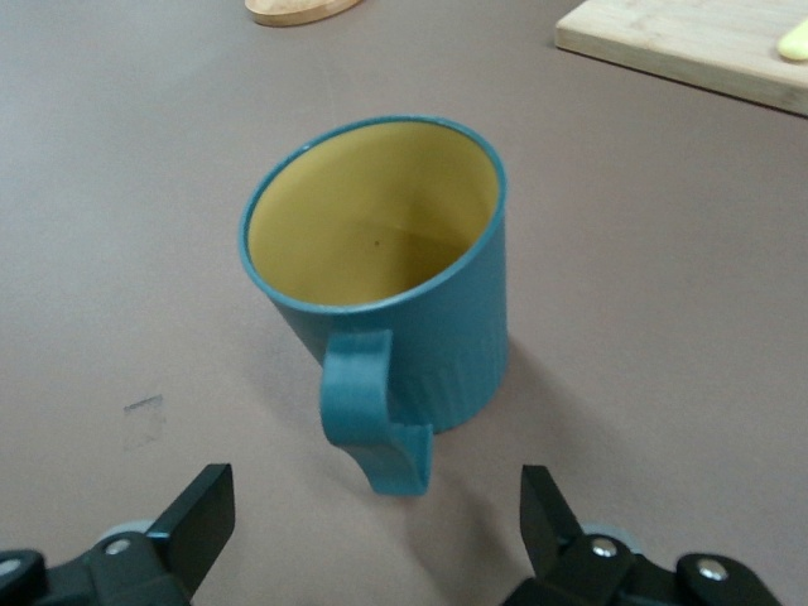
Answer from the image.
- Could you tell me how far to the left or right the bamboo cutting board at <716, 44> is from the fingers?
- My estimate is 19.4 centimeters to the right.
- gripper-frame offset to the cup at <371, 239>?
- 0.4 centimeters to the left, 8.7 centimeters up and 3.7 centimeters forward to get there.
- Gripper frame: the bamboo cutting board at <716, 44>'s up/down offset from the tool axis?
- Jog 20.8 centimeters up.
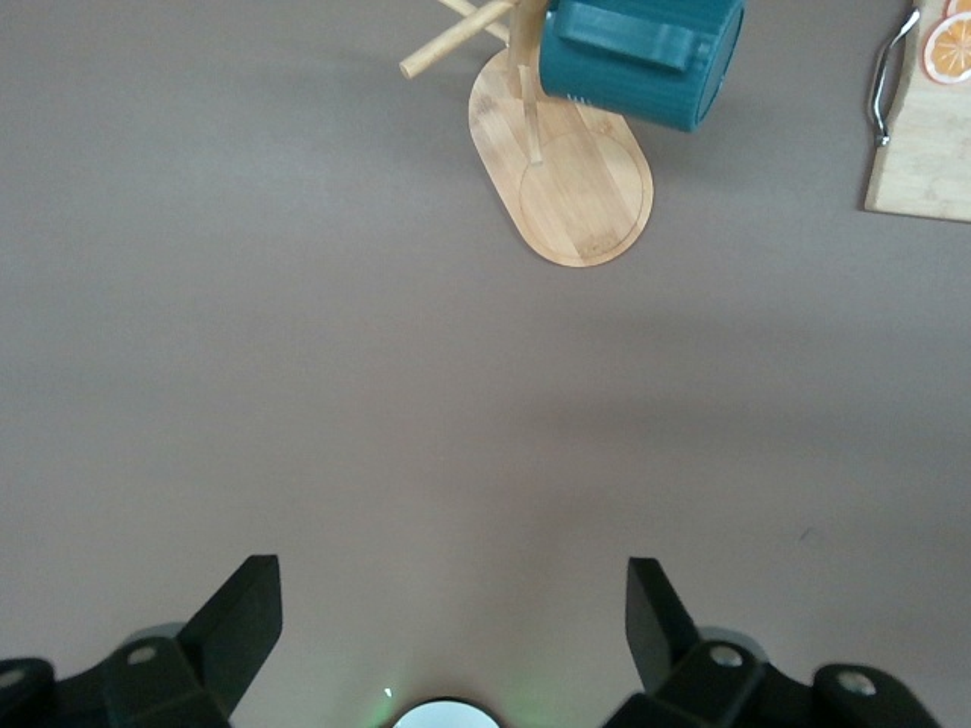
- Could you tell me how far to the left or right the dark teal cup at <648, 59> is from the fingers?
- My estimate is 9.3 centimeters to the right.
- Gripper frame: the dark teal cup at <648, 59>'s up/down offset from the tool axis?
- Jog 21.2 centimeters up.
